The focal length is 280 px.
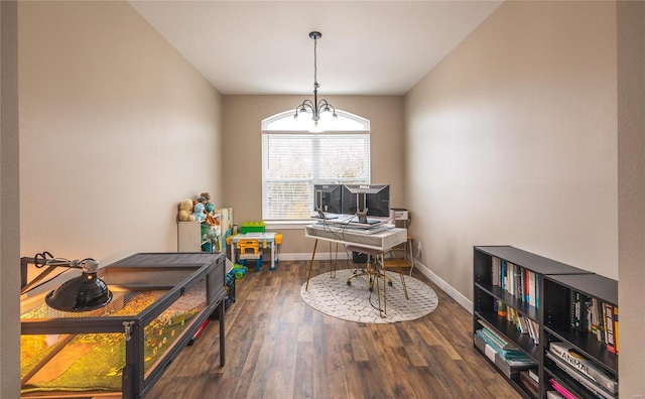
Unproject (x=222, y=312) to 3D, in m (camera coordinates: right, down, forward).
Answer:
(-0.74, 0.84, 2.07)

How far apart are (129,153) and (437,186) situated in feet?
10.9

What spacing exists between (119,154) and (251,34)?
1682 mm

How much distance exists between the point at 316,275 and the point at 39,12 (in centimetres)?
361

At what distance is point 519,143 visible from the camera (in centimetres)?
217

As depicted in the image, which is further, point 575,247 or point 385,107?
point 385,107

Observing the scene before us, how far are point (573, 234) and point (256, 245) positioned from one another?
358 cm

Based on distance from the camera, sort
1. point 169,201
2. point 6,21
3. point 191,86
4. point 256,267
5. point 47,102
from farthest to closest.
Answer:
point 256,267 → point 191,86 → point 169,201 → point 47,102 → point 6,21

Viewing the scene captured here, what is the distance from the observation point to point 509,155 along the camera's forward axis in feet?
7.48

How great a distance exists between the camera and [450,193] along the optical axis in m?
3.23

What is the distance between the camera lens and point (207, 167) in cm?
399

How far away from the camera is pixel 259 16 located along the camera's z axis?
2.49m

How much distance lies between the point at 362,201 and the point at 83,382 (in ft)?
8.34

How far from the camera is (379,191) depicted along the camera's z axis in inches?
119

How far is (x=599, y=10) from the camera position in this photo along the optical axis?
5.12 ft

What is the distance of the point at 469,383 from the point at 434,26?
2.99m

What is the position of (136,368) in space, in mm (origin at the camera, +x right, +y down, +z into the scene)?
(-709, 643, 1064)

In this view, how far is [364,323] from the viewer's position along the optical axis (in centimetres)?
264

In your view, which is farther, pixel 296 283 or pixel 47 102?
pixel 296 283

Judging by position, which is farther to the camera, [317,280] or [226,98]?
[226,98]

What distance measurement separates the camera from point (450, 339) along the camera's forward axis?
237cm

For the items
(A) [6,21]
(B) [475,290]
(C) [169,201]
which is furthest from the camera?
(C) [169,201]

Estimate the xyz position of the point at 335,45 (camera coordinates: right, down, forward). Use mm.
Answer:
(136, -1665, 3025)
